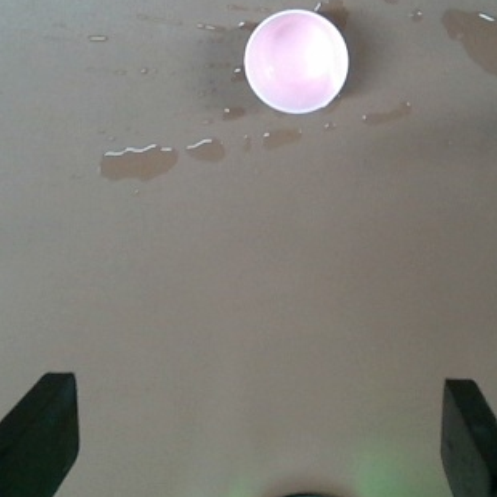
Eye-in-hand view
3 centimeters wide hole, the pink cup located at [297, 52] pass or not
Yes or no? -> no
